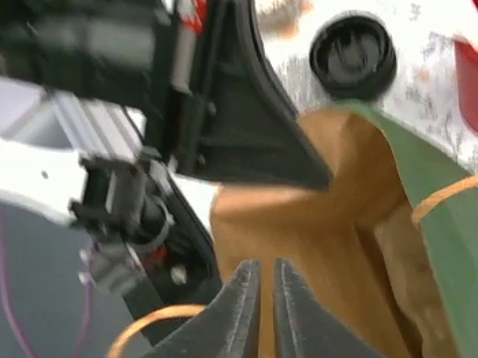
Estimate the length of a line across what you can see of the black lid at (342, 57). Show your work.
True span ≈ 9.2 cm
Endpoints: (310, 57), (395, 57)
Apparent span = 395 − 310 = 85 px
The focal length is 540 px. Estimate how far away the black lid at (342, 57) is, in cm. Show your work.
Depth = focal length × true span ÷ apparent span = 540 × 9.2 ÷ 85 = 58.4 cm
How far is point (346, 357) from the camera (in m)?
0.081
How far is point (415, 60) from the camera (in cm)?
60.9
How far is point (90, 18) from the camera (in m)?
0.249
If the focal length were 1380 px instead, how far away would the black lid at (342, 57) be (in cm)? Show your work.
Depth = focal length × true span ÷ apparent span = 1380 × 9.2 ÷ 85 = 149.4 cm
